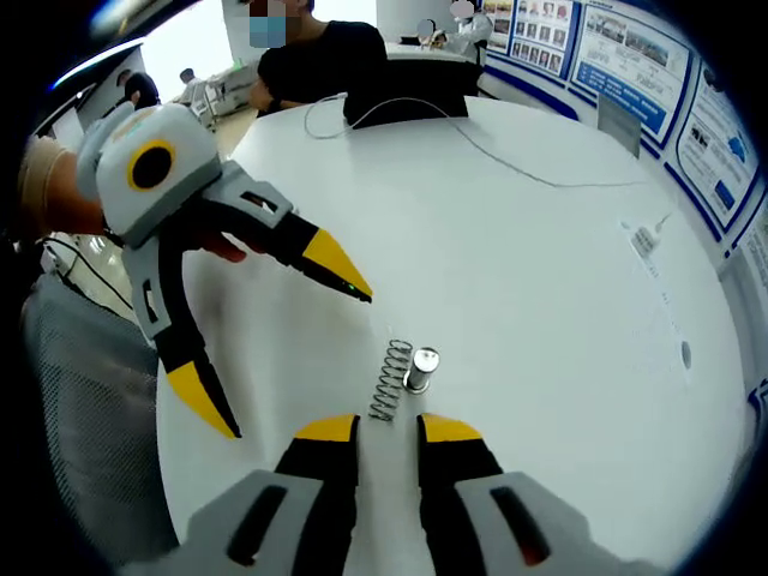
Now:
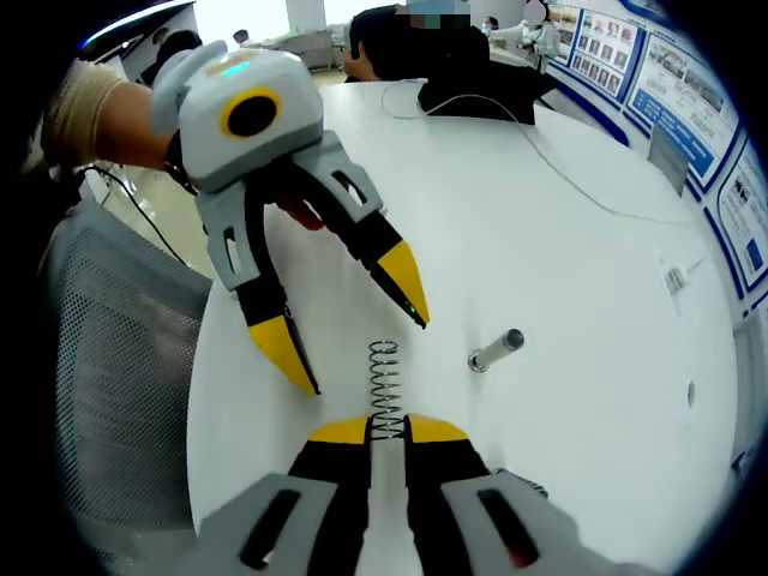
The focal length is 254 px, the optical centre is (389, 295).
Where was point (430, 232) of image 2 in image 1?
[354, 250]
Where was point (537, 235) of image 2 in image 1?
[475, 229]
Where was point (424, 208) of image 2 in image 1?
[347, 226]
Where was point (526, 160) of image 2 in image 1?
[458, 153]
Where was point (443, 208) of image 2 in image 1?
[367, 222]
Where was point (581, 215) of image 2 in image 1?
[525, 197]
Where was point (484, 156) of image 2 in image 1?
[411, 159]
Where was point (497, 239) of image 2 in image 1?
[428, 243]
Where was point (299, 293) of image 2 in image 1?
[232, 337]
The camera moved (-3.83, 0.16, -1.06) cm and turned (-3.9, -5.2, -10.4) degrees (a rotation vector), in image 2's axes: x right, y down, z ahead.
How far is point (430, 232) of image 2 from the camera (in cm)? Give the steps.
Match in image 1: (354, 250)
Lens distortion: small
Without the rotation = (354, 250) rotated by (3.9, 5.2, 10.4) degrees = (387, 229)
Disparity in x = 387 - 430 = -43 px
Pixels from centre = 387 - 389 = -2 px
Depth = (focal length * move right - pixels from centre * move ahead) / disparity = (254 * (-3.83) - (-2) * (-1.06)) / (-43) = (-972.82 - 2.12) / (-43) = -974.94 / (-43) = 22.7 cm
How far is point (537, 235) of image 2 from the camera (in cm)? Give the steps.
Match in image 1: (475, 229)
Lens distortion: too large to triangulate
Estimated depth ~ 21.9 cm
